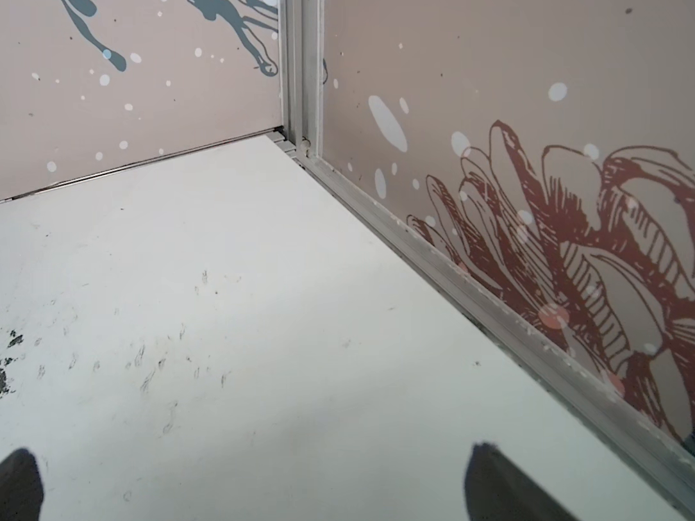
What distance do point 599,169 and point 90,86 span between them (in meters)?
0.437

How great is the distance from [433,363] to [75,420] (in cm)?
20.2

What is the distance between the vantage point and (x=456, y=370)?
269 mm

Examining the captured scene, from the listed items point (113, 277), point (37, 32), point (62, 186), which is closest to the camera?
point (113, 277)

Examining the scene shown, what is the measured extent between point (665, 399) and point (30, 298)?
0.408 m

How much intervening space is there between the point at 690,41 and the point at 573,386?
0.196 meters

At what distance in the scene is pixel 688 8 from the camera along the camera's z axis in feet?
0.728

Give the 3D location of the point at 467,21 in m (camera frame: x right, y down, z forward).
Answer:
(0.081, -0.157, 0.313)

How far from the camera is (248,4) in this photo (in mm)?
439

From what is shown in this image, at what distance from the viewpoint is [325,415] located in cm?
23.8

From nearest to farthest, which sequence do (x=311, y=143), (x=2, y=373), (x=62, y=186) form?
1. (x=2, y=373)
2. (x=62, y=186)
3. (x=311, y=143)

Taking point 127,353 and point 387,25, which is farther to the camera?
point 387,25

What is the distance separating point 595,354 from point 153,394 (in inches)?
11.09

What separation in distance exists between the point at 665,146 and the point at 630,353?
0.120 m

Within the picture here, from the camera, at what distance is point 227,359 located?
25.6 centimetres

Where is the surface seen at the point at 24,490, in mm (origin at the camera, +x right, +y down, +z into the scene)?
(-65, 44, 80)

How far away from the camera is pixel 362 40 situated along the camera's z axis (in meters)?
0.409

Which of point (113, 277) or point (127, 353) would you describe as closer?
point (127, 353)

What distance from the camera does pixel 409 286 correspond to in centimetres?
31.6

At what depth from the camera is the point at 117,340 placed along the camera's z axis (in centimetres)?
25.6

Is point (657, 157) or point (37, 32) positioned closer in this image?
point (657, 157)

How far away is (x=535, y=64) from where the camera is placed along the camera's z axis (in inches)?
11.30

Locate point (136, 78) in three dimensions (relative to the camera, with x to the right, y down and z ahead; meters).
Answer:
(-0.225, -0.183, 0.414)
